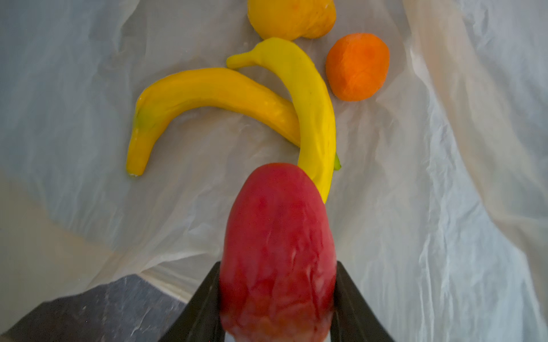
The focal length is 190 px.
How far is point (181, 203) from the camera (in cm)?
17.1
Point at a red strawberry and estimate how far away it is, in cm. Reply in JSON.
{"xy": [278, 230], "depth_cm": 7.4}
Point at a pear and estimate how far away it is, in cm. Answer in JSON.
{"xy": [291, 18], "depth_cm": 16.1}
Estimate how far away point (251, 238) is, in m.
0.074
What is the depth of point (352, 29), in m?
0.215
